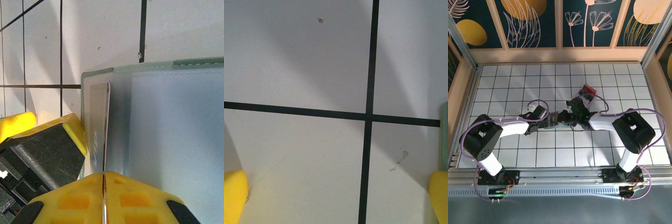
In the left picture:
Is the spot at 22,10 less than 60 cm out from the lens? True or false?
true
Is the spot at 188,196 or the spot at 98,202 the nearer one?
The spot at 98,202 sits closer.
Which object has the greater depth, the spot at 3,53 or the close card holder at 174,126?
I think the spot at 3,53.
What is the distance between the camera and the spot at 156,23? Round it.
11 cm or so.
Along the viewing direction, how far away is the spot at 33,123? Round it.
It's 24 cm away.
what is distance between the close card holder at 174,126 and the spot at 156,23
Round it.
Somewhere around 6 cm.
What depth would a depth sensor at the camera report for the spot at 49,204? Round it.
6 cm from the camera.
